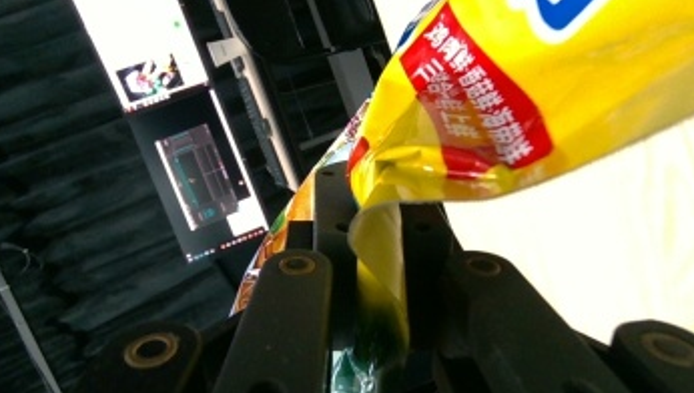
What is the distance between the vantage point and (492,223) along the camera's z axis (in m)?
0.52

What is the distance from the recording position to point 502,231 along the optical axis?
507 mm

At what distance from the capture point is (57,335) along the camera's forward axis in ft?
6.90

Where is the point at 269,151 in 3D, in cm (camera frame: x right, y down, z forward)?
(-29.5, -17.1, 165.6)

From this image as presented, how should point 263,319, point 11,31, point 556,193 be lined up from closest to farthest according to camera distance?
point 263,319, point 556,193, point 11,31

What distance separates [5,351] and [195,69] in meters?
1.68

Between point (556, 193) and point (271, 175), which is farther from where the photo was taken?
point (271, 175)

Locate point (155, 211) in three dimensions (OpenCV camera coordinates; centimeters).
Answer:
(-94.9, 7.5, 212.5)

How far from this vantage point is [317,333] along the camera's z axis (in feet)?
0.20

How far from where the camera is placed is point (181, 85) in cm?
167.2

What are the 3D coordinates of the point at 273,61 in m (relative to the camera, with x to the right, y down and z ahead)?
(-0.216, -0.397, 1.277)

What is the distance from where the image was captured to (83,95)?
2.02 meters

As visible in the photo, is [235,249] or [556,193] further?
[235,249]

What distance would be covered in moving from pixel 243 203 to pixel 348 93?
2.025ft

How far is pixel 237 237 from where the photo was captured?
1802 millimetres

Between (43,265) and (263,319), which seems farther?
(43,265)

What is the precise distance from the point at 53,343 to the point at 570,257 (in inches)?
97.56

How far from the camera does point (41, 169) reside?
79.73 inches

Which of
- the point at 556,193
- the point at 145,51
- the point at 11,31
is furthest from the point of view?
the point at 11,31

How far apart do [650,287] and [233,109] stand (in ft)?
5.43

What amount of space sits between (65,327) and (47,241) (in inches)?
17.41

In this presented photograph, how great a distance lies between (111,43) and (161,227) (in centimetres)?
90.4

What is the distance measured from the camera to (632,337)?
0.06 meters
